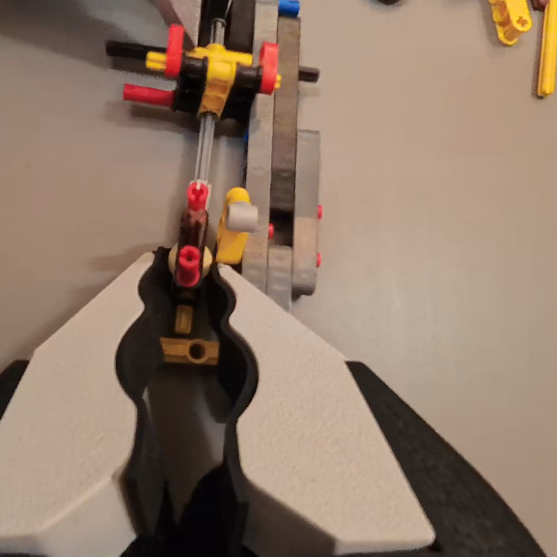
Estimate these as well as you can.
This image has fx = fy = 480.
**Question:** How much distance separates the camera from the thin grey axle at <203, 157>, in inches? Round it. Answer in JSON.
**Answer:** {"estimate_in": 6}

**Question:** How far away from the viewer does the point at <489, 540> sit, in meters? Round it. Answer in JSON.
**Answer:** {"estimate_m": 0.07}

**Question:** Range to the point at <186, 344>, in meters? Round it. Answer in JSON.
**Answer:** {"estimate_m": 0.13}

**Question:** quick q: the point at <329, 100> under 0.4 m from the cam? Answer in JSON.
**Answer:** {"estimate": true}

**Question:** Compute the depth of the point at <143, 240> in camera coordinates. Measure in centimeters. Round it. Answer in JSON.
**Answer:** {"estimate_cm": 15}

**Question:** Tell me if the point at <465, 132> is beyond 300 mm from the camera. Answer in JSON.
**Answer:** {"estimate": false}

